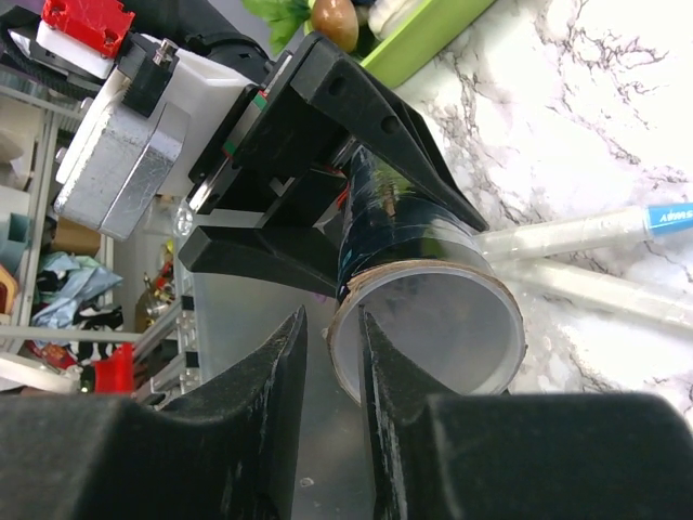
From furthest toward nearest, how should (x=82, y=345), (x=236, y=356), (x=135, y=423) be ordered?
(x=82, y=345), (x=236, y=356), (x=135, y=423)

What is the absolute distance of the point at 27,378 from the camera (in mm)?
859

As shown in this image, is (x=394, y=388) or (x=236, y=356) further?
(x=236, y=356)

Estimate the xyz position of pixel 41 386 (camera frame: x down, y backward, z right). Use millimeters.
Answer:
(256, -866, -635)

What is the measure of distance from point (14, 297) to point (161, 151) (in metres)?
2.076

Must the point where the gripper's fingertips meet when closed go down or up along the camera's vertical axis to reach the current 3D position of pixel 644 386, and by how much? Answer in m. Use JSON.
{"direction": "down", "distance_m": 0.068}

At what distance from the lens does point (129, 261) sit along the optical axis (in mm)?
2381

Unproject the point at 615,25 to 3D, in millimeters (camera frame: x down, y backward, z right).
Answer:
(-199, -354, 224)

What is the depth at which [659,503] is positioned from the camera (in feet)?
0.095

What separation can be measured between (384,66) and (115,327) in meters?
1.926

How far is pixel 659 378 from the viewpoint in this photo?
0.958 feet

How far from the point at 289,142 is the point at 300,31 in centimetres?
49.1

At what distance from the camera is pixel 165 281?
2.141 metres

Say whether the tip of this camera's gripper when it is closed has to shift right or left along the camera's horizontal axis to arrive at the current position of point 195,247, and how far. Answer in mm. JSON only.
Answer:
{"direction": "left", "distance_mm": 61}

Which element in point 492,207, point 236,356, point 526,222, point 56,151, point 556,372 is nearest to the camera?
point 556,372

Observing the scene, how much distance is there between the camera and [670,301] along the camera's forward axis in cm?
27.8

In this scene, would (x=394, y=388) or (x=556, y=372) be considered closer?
(x=394, y=388)

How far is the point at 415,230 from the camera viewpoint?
16.4cm

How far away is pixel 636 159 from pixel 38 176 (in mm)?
2517

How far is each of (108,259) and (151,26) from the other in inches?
86.61

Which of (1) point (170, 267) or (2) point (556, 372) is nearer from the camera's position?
(2) point (556, 372)

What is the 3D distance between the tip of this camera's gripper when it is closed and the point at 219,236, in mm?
72

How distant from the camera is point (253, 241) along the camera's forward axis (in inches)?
8.03

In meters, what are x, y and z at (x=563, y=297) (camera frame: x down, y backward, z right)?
(0.029, -0.348, 0.176)

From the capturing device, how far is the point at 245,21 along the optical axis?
0.659 meters

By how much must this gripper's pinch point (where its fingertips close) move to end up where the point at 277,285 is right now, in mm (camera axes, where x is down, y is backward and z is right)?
(15, -493, -102)

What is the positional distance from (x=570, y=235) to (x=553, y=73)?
17.4cm
